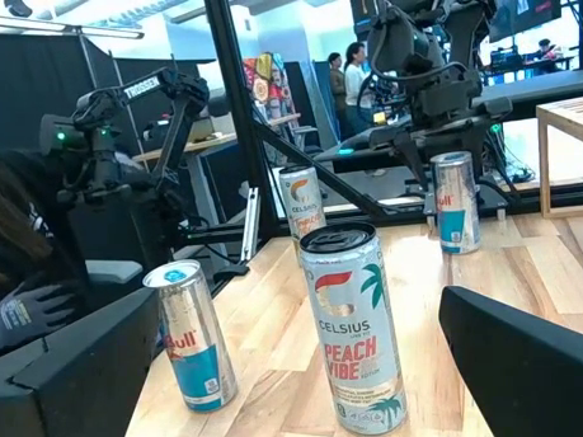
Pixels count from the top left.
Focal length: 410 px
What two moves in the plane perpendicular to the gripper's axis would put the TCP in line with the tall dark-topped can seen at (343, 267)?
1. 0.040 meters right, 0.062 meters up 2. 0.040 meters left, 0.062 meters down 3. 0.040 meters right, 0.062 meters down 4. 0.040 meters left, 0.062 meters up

3.

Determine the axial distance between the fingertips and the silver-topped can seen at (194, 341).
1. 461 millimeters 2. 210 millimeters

2.

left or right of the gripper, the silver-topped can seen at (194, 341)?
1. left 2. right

1.

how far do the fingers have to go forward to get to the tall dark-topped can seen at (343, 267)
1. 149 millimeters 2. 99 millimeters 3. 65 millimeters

1.

